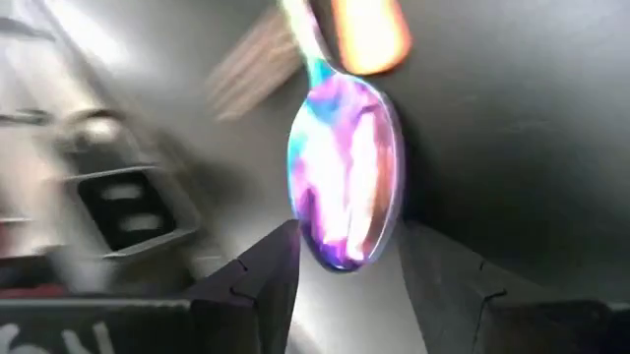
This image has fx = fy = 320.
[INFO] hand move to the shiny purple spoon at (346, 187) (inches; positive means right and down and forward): [-0.1, -0.7, -0.1]
